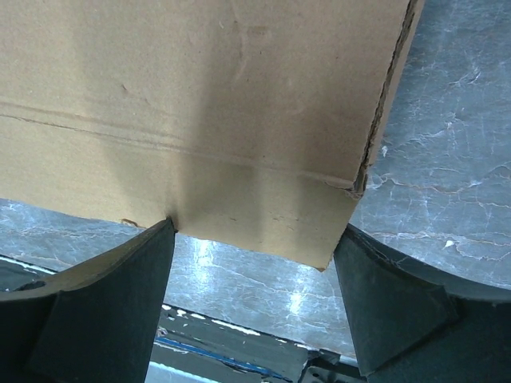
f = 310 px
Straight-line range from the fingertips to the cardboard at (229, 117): 0.059 metres.
